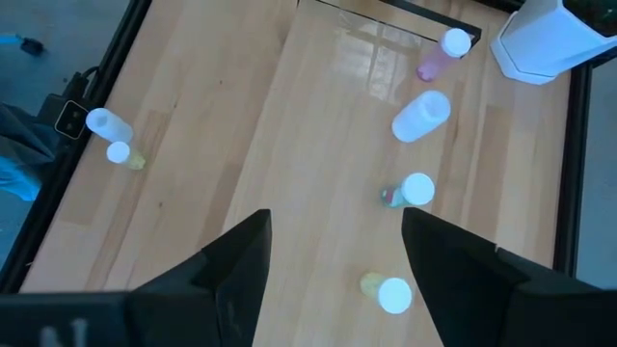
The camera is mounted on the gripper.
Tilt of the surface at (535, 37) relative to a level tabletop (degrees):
81°
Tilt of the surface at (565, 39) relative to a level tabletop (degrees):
85°
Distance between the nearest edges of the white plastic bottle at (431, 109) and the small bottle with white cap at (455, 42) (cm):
4.4 cm
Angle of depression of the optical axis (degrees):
77°
